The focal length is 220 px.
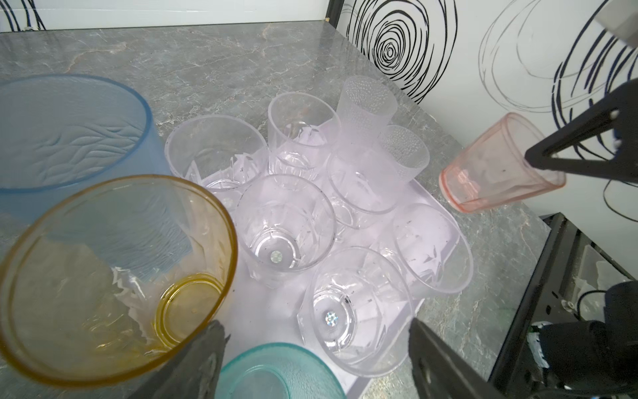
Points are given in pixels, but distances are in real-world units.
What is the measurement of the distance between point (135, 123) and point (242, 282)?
15.8 cm

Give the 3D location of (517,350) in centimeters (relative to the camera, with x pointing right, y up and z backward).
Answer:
(24.3, -16.7, -27.0)

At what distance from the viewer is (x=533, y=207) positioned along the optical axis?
0.49 metres

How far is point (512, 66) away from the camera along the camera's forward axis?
1.399ft

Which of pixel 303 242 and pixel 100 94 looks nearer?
pixel 100 94

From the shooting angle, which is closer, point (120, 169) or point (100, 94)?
point (120, 169)

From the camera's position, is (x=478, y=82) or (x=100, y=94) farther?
(x=478, y=82)

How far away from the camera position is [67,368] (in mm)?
77

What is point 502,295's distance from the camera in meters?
0.32

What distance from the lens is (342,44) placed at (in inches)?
22.78

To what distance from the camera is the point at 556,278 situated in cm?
35.7

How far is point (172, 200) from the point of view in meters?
0.12

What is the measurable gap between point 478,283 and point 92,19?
0.74 metres

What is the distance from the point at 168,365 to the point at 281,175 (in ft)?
0.48

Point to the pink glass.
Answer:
[490, 173]

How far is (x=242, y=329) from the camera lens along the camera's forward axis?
21.1 centimetres

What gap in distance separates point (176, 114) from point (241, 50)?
213mm

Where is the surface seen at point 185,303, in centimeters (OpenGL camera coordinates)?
(-12.2, -8.7, -20.7)
